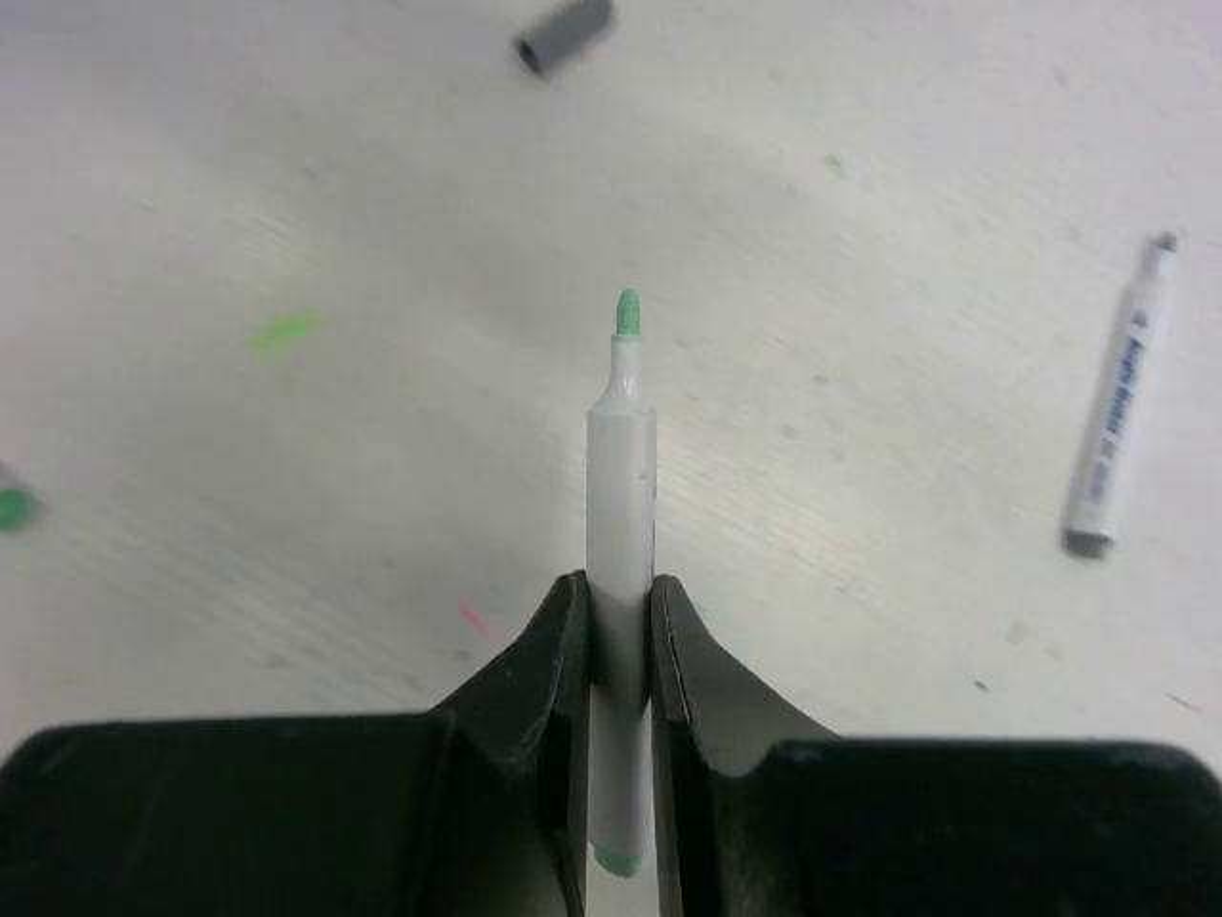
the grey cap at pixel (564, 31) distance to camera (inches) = 9
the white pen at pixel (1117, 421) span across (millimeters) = 18
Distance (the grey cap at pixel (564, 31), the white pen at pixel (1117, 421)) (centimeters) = 22
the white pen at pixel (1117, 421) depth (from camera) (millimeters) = 245
